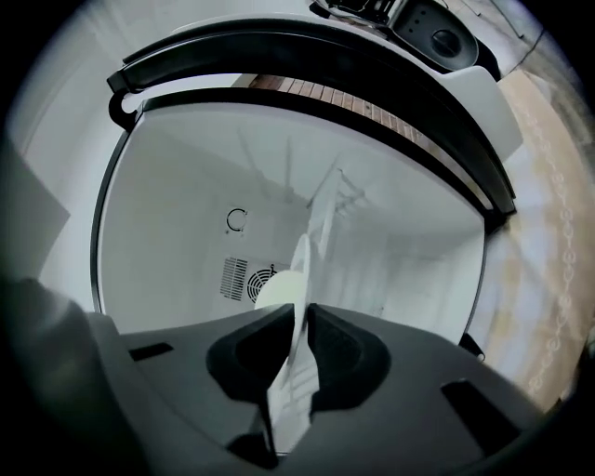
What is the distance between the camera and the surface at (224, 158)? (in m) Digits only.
0.126
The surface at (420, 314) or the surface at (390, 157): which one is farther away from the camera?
surface at (420, 314)
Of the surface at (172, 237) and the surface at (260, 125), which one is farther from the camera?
surface at (172, 237)
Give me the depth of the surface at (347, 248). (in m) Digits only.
0.279
